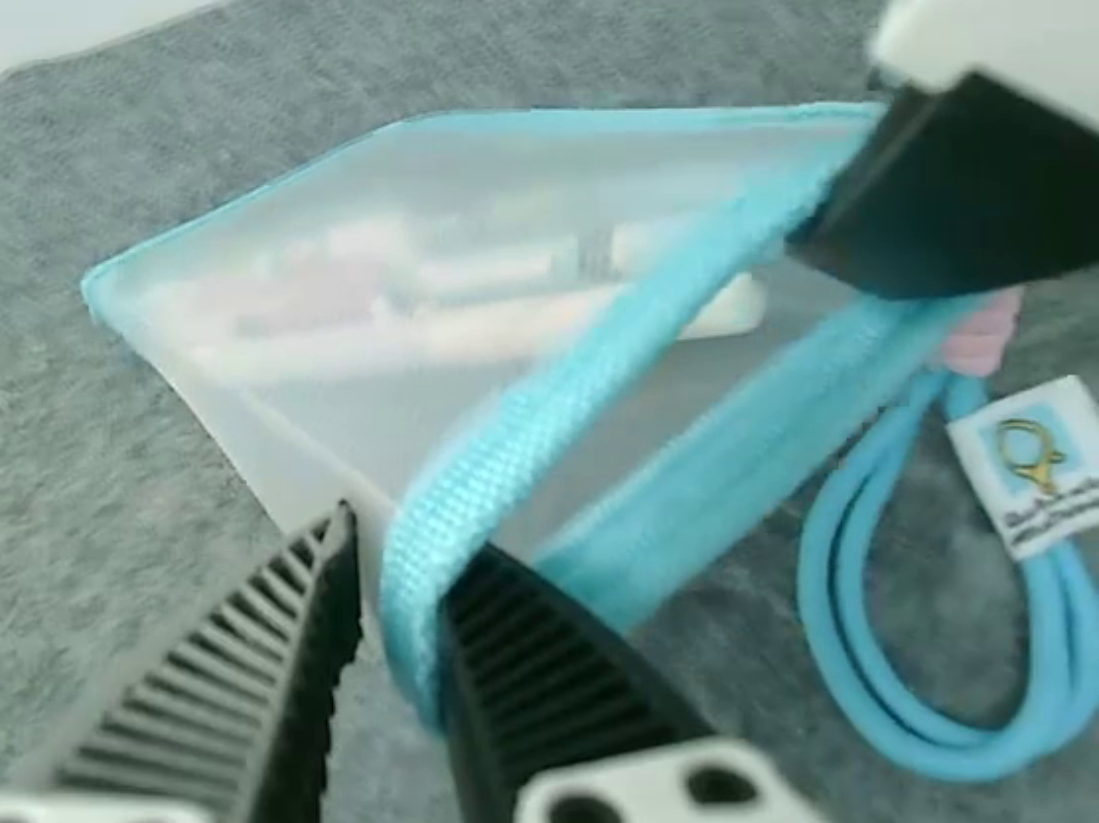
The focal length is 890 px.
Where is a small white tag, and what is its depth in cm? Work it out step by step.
Pixel: (1025, 486)
Endpoints: (1010, 395), (1076, 532)
Size in pixels = sqrt((1076 - 1010)^2 + (532 - 395)^2) = 152 px
True size ≈ 3.1 cm
Depth = focal length * true size / size in pixels = 890 * 3.1 / 152 = 18.2 cm
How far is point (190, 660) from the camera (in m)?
0.095
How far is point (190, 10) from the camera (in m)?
0.369
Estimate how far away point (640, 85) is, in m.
0.276
